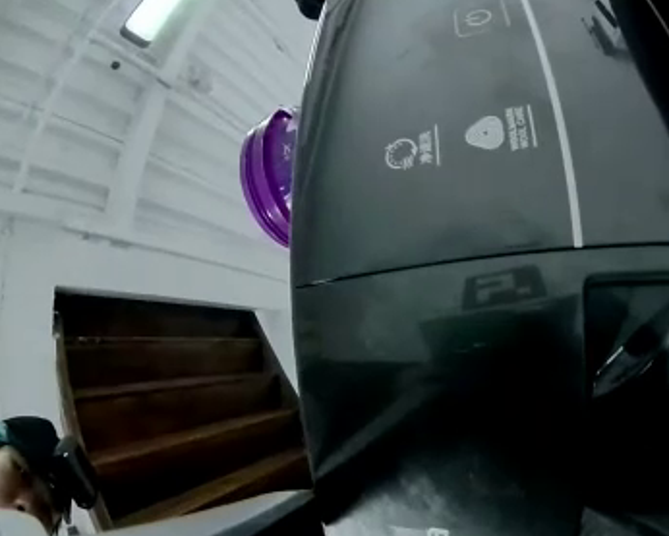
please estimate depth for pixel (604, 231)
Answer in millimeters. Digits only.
44

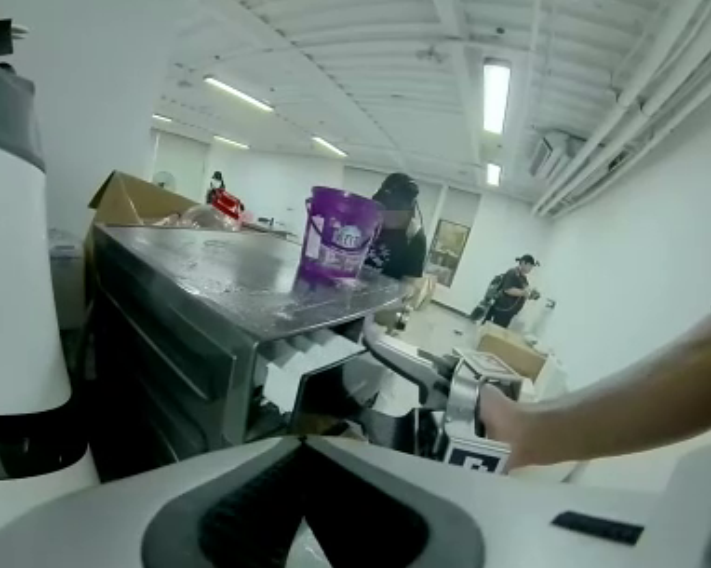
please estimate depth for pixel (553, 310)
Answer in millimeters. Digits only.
3462

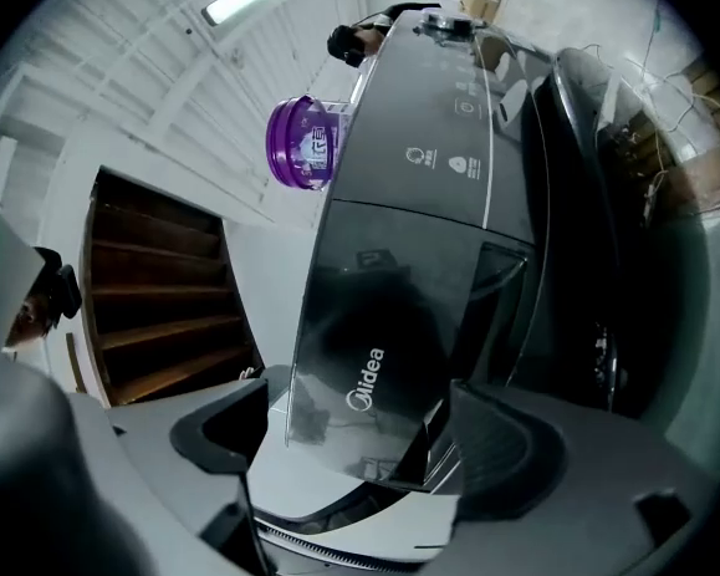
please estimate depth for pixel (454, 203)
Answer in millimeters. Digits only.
89

